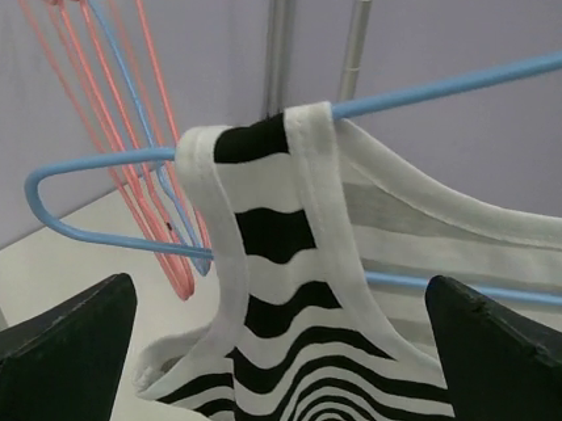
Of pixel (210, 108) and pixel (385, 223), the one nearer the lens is pixel (385, 223).
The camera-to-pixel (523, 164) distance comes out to 72.2 centimetres.
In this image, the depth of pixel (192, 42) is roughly 79.7 centimetres.
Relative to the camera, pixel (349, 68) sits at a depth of 67.2 centimetres.
